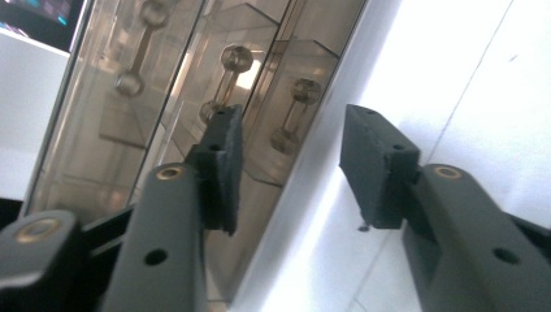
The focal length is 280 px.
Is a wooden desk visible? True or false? false
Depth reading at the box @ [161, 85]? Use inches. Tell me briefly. It's roughly 4.3 inches from the lens.
